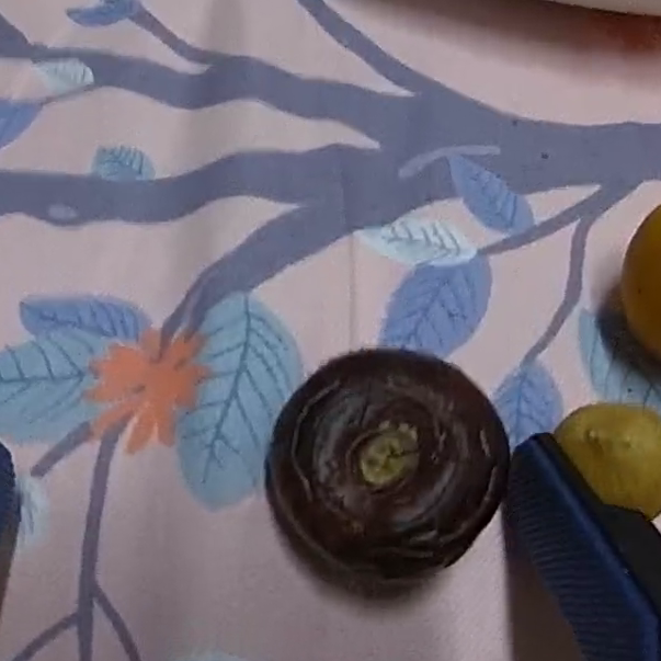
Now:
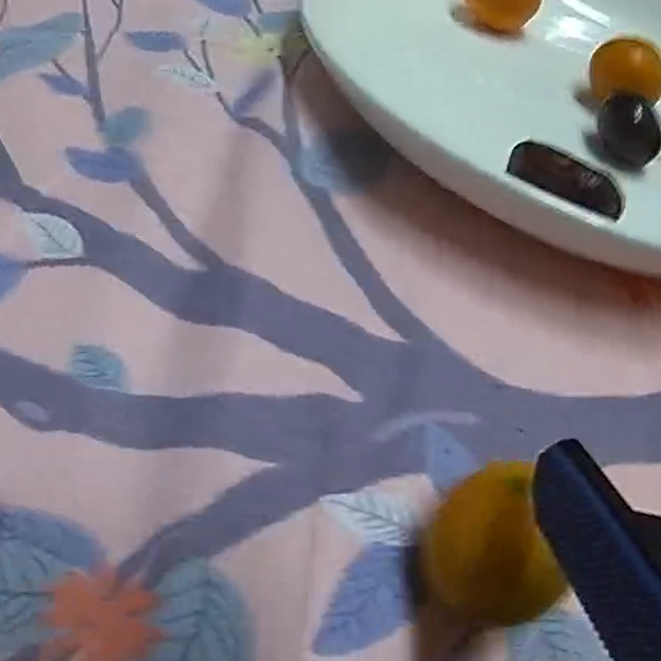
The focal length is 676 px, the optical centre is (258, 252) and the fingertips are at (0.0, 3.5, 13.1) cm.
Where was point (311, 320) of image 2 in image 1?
[318, 89]
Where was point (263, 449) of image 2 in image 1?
[288, 194]
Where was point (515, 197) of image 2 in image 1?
out of view
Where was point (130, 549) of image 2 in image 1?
[171, 308]
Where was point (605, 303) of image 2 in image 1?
[607, 50]
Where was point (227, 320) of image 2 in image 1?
[236, 96]
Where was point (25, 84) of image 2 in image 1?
out of view
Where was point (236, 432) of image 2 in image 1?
[259, 181]
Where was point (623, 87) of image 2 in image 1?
out of view
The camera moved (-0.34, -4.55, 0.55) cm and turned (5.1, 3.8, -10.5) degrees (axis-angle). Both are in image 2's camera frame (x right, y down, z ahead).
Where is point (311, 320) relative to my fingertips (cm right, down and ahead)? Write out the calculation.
Match in image 1: (318, 89)
Lens distortion: small
Without the rotation = (318, 89) rotated by (-5.1, -3.8, 10.5) degrees = (295, 161)
Disparity in y = 161 - 320 = -159 px
Pixels from centre = 161 - 252 = -91 px
Depth = (focal length * move down - pixels from centre * move ahead) / disparity = (676 * (-4.55) - (-91) * 0.55) / (-159) = (-3075.8 - (-50.05)) / (-159) = -3025.75 / (-159) = 19.0 cm
Right of the camera = (x - centre x) * depth / focal length = (311 - 258) * 19.0 / 676 = 1.5 cm
Down from the camera = (y - centre y) * depth / focal length = (320 - 252) * 19.0 / 676 = 1.9 cm
From the fingertips = (right, down, depth) - fingertips = (1.5, 1.9, 19.0) - (0.0, 3.5, 13.1) = (1.5, -1.6, 5.9) cm
Is that point where the fingertips would close? no
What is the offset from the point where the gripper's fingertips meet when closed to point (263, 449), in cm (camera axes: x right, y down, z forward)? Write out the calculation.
Match in image 1: (288, 194)
Lens distortion: small
Without the rotation = (288, 194) rotated by (-5.1, -3.8, 10.5) degrees = (248, 256)
Disparity in y = 256 - 449 = -193 px
Pixels from centre = 256 - 252 = 4 px
Depth = (focal length * move down - pixels from centre * move ahead) / disparity = (676 * (-4.55) - 4 * 0.55) / (-193) = (-3075.8 - 2.2) / (-193) = -3078 / (-193) = 15.9 cm
Right of the camera = (x - centre x) * depth / focal length = (263 - 258) * 15.9 / 676 = 0.1 cm
Down from the camera = (y - centre y) * depth / focal length = (449 - 252) * 15.9 / 676 = 4.6 cm
From the fingertips = (right, down, depth) - fingertips = (0.1, 4.6, 15.9) - (0.0, 3.5, 13.1) = (0.1, 1.1, 2.8) cm
Is that point where the fingertips would close? no
